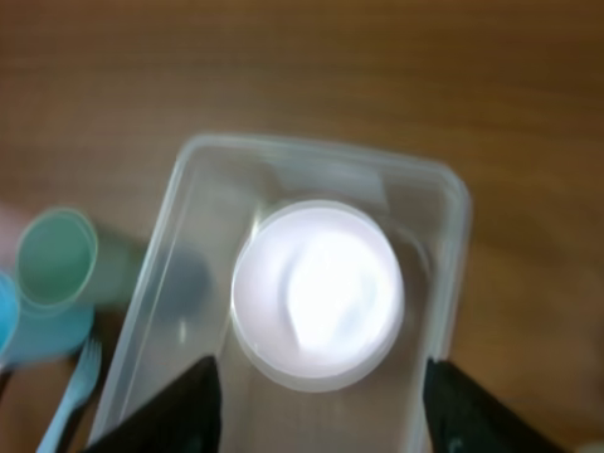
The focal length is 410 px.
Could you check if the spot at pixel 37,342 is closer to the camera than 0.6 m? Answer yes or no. Yes
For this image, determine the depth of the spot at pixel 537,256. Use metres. 0.28 m
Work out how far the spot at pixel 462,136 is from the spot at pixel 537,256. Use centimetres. 11 cm
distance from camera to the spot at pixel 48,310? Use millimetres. 325 mm
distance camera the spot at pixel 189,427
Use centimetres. 7 cm
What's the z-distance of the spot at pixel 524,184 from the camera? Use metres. 0.30 m
